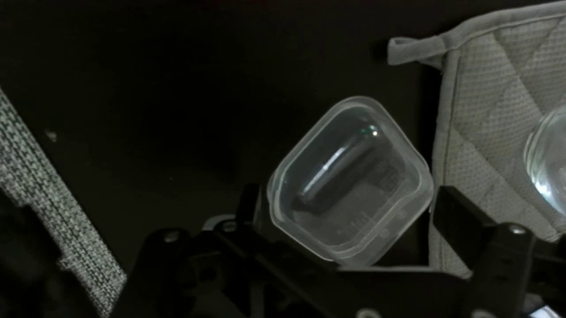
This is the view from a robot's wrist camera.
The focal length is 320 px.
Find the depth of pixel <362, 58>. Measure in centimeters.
Maybe 17.7 centimeters.
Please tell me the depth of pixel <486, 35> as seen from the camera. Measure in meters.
I'd say 0.189 meters.
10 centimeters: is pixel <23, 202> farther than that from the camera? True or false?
true
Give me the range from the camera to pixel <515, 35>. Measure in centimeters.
19.8 centimeters from the camera.
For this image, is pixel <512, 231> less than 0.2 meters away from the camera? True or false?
true
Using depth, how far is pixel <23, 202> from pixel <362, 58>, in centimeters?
Approximately 17.6 centimeters.
